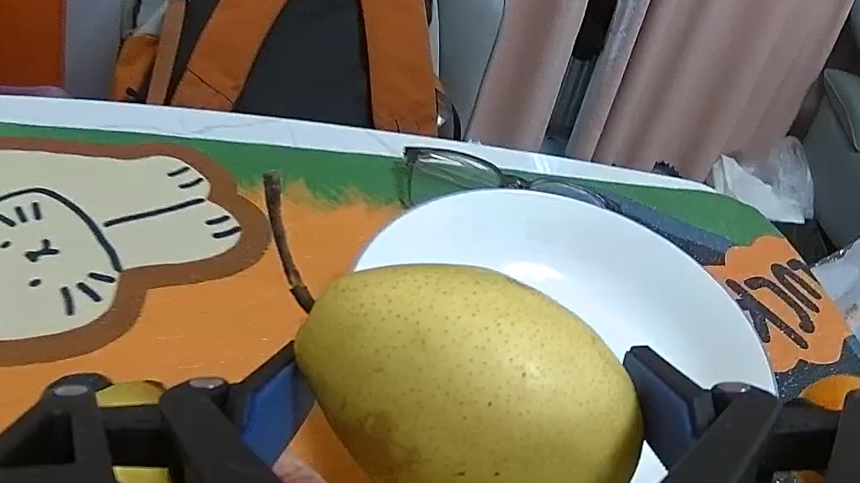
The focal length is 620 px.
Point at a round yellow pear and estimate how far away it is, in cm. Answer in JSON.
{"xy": [467, 389], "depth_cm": 10.7}
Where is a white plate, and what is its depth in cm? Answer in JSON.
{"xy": [595, 262], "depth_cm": 33.5}
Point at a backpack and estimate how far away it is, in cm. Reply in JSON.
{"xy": [309, 26], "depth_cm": 60.2}
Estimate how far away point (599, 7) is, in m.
1.610
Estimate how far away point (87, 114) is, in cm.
36.8
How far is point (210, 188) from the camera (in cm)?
34.2
